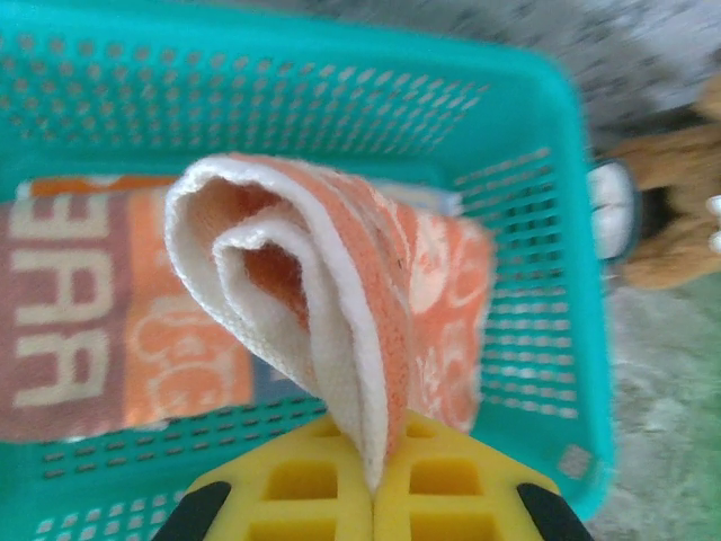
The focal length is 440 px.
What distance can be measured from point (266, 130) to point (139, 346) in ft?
0.46

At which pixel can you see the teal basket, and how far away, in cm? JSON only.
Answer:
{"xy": [540, 225], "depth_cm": 27.2}

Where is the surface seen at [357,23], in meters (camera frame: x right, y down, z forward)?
(-0.006, -0.172, 0.305)

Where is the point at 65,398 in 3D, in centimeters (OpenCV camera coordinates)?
(-14.6, 6.2, 21.3)

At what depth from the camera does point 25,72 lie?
19.1cm

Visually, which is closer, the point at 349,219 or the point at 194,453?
the point at 349,219

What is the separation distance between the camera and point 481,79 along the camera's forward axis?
25.0cm

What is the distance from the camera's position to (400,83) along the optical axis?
24.1 centimetres

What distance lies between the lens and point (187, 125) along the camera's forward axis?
24.6 centimetres

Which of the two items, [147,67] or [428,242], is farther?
[428,242]

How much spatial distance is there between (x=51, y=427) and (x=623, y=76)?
1.449ft

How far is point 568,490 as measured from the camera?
24.7cm

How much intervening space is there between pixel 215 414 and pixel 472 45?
259mm

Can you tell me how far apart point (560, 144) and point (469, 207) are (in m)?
0.08

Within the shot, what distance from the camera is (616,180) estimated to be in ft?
1.11

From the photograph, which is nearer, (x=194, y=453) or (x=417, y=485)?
(x=417, y=485)

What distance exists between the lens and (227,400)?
0.763 ft

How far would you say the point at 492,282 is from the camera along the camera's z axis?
0.997 feet
